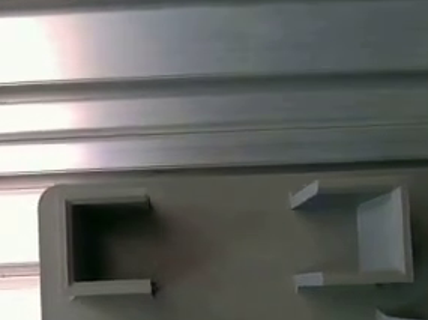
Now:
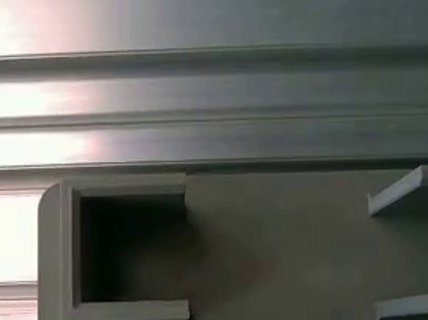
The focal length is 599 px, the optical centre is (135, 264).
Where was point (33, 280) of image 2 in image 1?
[36, 262]
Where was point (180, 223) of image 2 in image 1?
[147, 217]
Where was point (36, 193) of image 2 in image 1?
[36, 192]
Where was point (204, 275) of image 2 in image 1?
[166, 256]
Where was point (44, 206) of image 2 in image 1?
[42, 207]
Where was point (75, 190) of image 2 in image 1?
[67, 200]
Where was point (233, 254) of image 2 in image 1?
[188, 240]
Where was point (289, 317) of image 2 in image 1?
[229, 287]
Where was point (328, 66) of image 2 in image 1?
[262, 89]
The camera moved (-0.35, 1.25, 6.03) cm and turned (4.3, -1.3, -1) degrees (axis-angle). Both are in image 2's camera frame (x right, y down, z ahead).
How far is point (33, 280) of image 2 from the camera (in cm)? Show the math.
Same point in image 1: (36, 262)
Lens distortion: small
Corrected for the turn = (36, 262) rotated by (-4.3, 1.3, 1) degrees = (49, 305)
Shift in y = 305 − 280 = 25 px
Pixels from centre = 305 − 264 = 41 px
Depth = (focal length × move down − pixels from centre × move ahead) / shift = (599 × 1.25 − 41 × 6.03) / 25 = (748.75 − 247.23) / 25 = 501.52 / 25 = 20.1 cm
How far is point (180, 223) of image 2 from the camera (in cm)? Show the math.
Same point in image 1: (147, 217)
Lens distortion: small
Corrected for the turn = (147, 217) rotated by (-4.3, 1.3, 1) degrees = (161, 262)
Shift in y = 262 − 223 = 39 px
Pixels from centre = 262 − 264 = -2 px
Depth = (focal length × move down − pixels from centre × move ahead) / shift = (599 × 1.25 − (-2) × 6.03) / 39 = (748.75 − (-12.06)) / 39 = 760.81 / 39 = 19.5 cm
